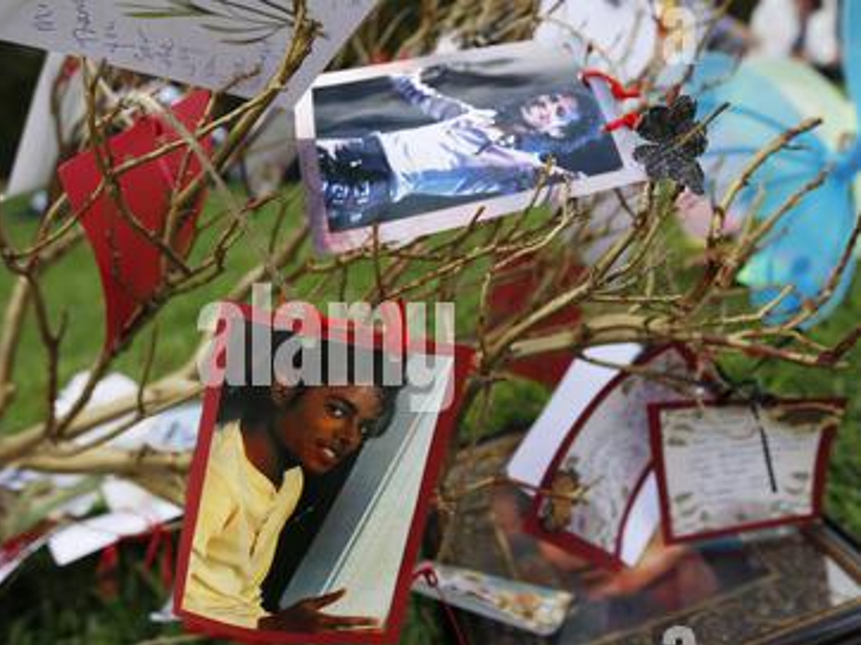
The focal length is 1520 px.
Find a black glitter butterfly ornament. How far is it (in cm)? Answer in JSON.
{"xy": [674, 143], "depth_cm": 70.8}
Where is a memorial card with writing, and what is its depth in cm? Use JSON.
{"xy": [600, 453], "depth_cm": 88.8}
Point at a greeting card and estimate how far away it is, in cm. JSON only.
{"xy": [740, 465], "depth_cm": 90.0}
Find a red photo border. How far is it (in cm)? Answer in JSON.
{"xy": [417, 517], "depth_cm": 73.1}
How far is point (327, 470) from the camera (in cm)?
72.4
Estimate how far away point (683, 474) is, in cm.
89.4
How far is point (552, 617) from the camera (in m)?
0.89
